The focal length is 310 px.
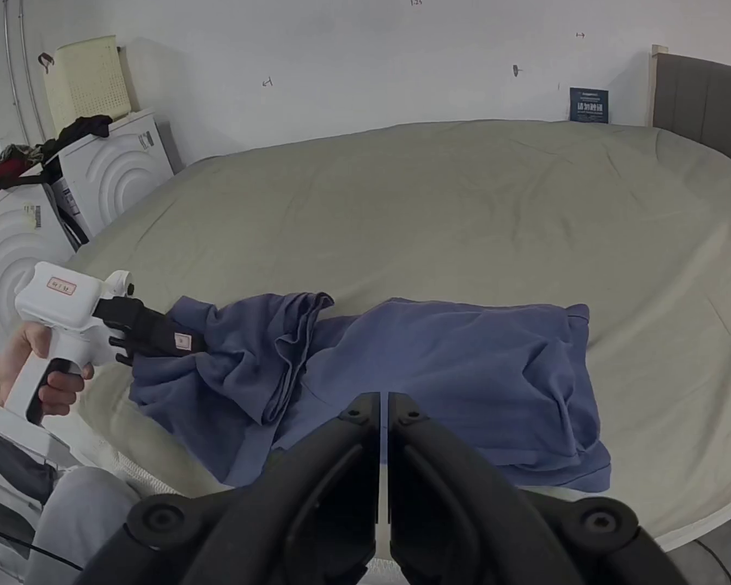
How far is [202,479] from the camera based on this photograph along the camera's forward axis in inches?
8.26

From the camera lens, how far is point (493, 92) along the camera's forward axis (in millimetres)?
902

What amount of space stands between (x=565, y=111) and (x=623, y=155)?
553 millimetres

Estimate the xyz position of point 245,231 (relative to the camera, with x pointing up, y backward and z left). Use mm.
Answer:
(105, -519, 215)

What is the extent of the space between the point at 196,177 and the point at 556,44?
54.71 inches

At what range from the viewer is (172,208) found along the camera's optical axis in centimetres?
73.1

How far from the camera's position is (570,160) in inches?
20.26

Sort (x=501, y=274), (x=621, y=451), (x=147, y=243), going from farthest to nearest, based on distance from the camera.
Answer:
(x=147, y=243) → (x=501, y=274) → (x=621, y=451)

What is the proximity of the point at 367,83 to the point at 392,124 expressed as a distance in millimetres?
186

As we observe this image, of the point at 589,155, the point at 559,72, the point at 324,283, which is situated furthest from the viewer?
the point at 559,72

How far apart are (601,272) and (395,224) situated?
0.285 metres

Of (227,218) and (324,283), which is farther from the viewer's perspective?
(227,218)

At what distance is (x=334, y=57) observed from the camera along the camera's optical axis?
0.925 metres

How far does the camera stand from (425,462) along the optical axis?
0.071 metres

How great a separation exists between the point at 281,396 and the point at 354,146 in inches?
30.21

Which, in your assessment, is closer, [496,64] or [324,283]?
[324,283]

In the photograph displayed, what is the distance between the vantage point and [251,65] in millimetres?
983

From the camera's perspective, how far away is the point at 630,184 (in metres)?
0.404

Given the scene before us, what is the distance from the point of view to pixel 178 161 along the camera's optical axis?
1349mm

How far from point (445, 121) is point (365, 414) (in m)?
1.181

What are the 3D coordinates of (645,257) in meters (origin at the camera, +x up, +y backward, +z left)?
(0.035, -0.280, -0.351)

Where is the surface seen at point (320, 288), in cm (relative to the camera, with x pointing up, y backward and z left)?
(0.4, -36.1, 5.3)
